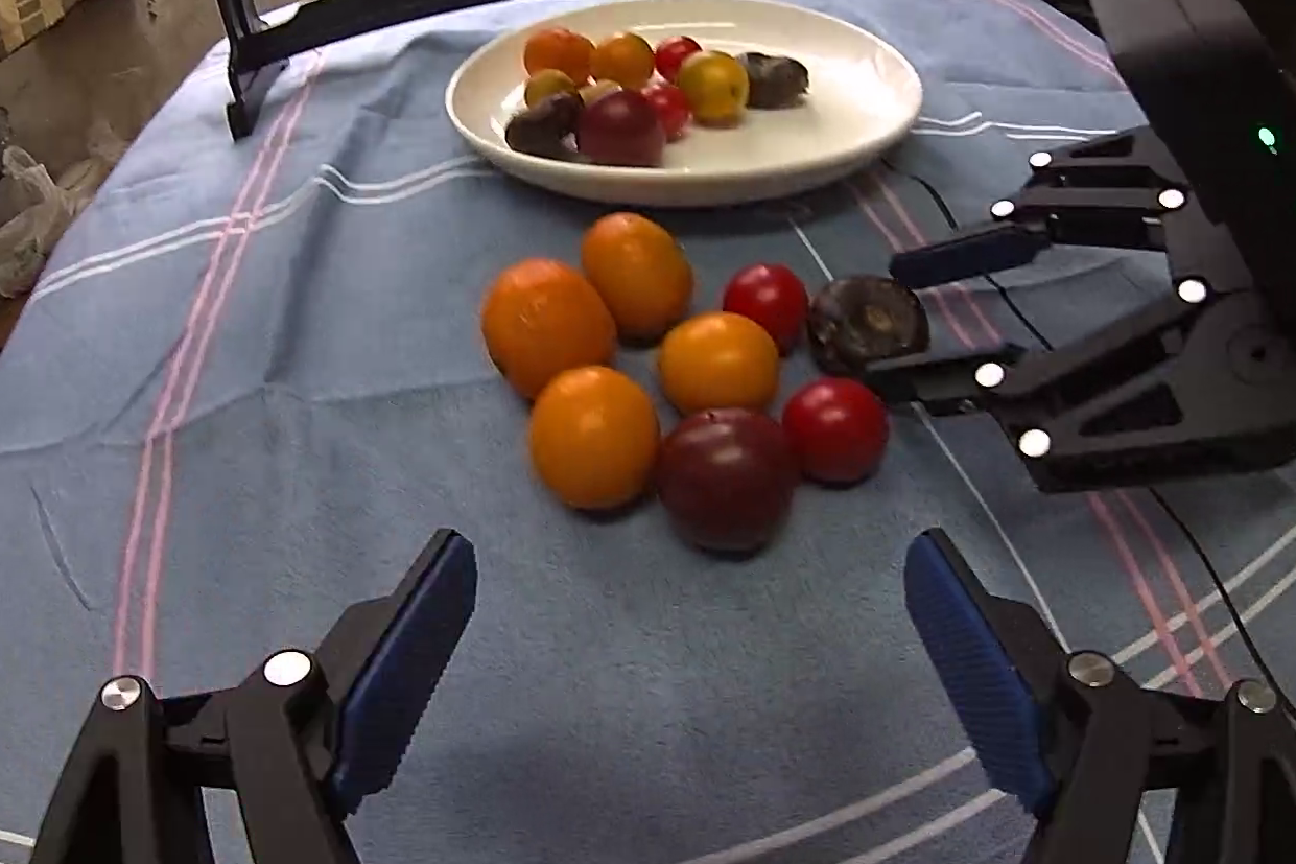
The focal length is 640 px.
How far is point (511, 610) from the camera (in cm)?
16.0
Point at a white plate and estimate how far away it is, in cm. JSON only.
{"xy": [863, 101], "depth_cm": 33.3}
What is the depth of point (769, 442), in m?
0.16
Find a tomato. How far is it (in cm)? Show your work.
Pixel: (833, 422)
Endpoints: (818, 381), (860, 480)
Apparent size = √((860 - 818)² + (480 - 381)²) = 108 px
Actual size ≈ 3.1 cm
Distance from the camera = focal length · actual size / apparent size = 640 · 3.1 / 108 = 18.4 cm
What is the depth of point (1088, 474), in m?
0.13
